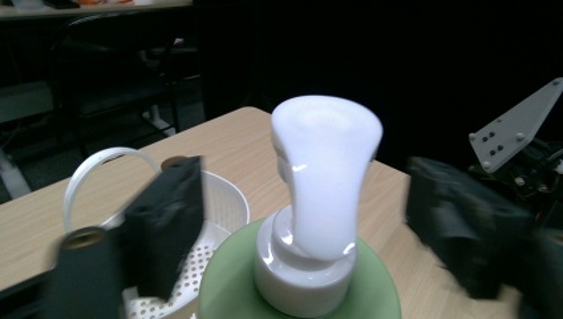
Question: How far away does the spot at (x=160, y=68) sit from the point where this was shot? (Unit: cm) Return JSON.
Answer: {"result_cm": 135}

Question: Looking at this photo, what's the depth of the spot at (x=171, y=92)? (Unit: cm) Return JSON.
Answer: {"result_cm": 129}

Question: delta depth the spot at (x=48, y=118) vs the spot at (x=145, y=215)? (Unit: cm) Return JSON.
Answer: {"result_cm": 161}

Question: the spot at (x=129, y=219) or the spot at (x=511, y=109) nearer to camera
Return JSON.
Answer: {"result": "spot at (x=129, y=219)"}

